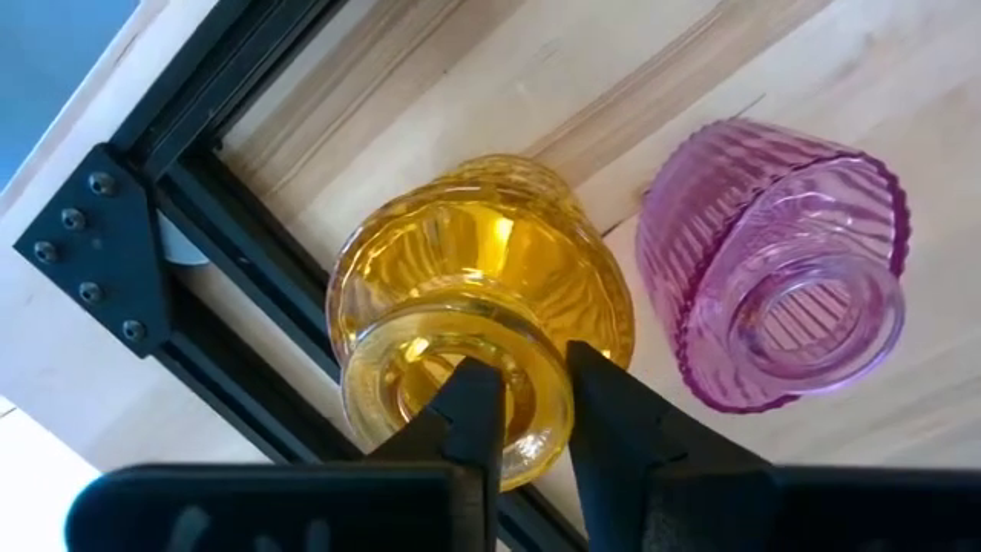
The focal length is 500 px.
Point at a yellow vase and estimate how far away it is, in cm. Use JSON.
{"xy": [477, 292], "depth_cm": 10.3}
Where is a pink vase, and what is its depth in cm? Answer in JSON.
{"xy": [774, 276], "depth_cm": 10.6}
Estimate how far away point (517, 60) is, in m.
0.161
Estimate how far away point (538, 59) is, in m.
0.160
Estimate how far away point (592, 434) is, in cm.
8.0
